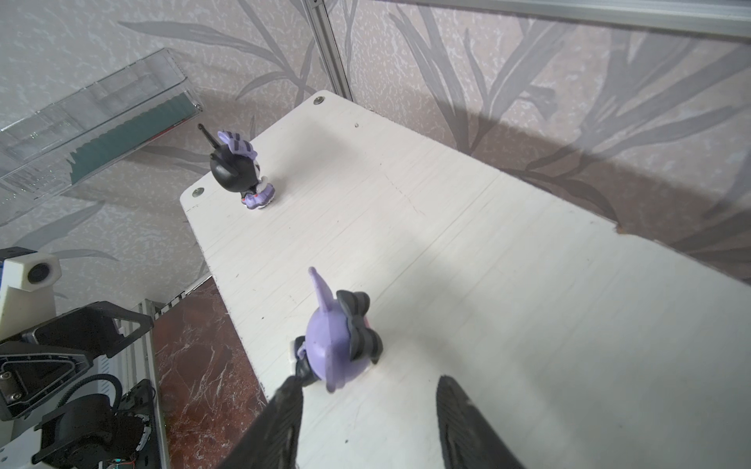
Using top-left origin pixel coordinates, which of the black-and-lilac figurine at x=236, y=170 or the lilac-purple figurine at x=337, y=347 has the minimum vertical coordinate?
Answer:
The black-and-lilac figurine.
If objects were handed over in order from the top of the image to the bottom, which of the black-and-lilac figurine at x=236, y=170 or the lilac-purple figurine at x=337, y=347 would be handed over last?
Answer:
The lilac-purple figurine.
